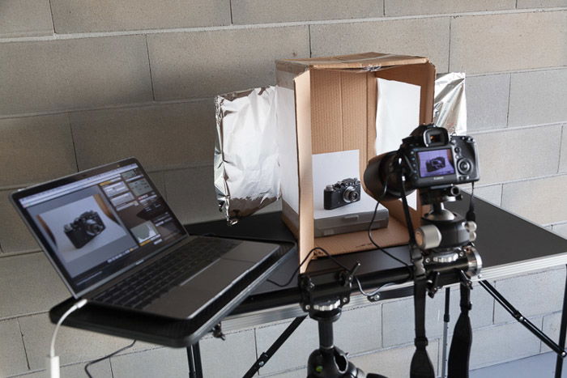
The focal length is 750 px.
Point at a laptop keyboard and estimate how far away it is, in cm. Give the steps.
Position in the image: (166, 273)
Opposite edges: (100, 301), (237, 241)
Size in the image = √((237 - 100)² + (301 - 241)²) = 150 px
Actual size ≈ 25.5 cm
Distance from the camera = focal length × actual size / size in the image = 750 × 25.5 / 150 = 127.5 cm
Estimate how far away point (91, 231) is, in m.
1.288
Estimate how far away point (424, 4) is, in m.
1.854
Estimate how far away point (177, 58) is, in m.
1.720
